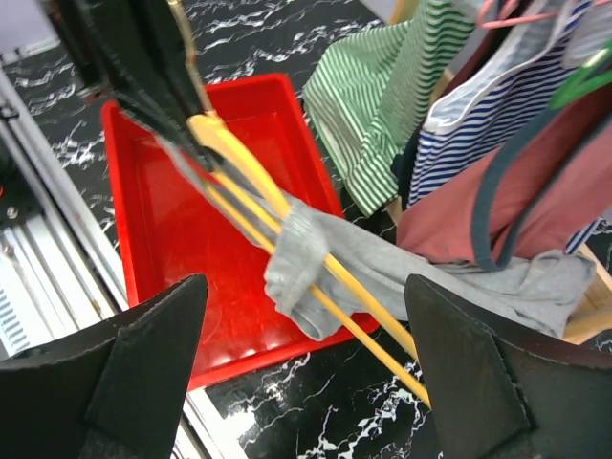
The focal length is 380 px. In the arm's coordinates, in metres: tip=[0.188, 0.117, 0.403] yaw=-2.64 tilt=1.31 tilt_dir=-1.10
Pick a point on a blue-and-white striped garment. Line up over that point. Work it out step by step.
Blue-and-white striped garment: at (521, 96)
Where the gripper would land: (275, 371)
Offset right in the picture ≈ 0.219 m
Offset up in the picture ≈ 0.223 m
Picture right, in the arm's axes = (cos(yaw), sin(yaw)) = (cos(-2.64), sin(-2.64)) = (-0.877, -0.481)
Picture up, in the arm's axes = (-sin(yaw), cos(yaw)) = (0.481, -0.877)
Move = offset right × picture right + offset up × picture up = 0.219 × (-0.877, -0.481) + 0.223 × (0.481, -0.877) = (-0.085, -0.301) m
New position = tip + move = (0.188, 0.117) + (-0.085, -0.301) = (0.103, -0.184) m
Length of the move = √((-0.085)² + (-0.301)²) = 0.313 m
Lined up before moving (within 0.02 m)? 0.313 ≥ 0.02, so no
